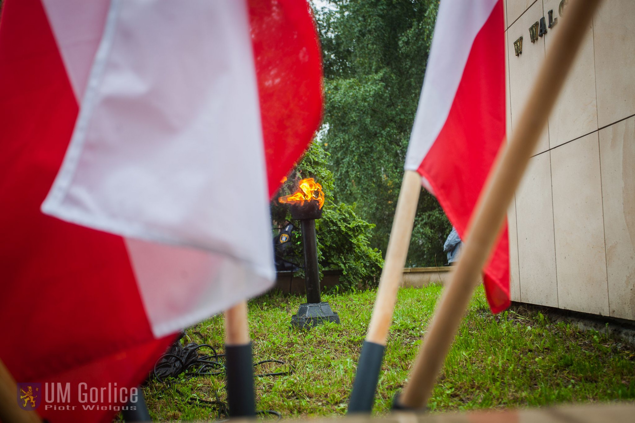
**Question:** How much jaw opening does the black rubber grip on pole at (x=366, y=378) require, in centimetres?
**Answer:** 3.5 centimetres.

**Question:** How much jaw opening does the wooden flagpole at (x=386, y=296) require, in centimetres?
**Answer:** 2.7 centimetres.

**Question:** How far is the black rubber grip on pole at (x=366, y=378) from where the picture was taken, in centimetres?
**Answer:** 75.7 centimetres.

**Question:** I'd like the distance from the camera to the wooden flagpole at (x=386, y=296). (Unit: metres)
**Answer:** 0.783 metres.

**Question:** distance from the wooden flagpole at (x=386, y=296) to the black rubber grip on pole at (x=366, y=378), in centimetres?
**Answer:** 12.4 centimetres.

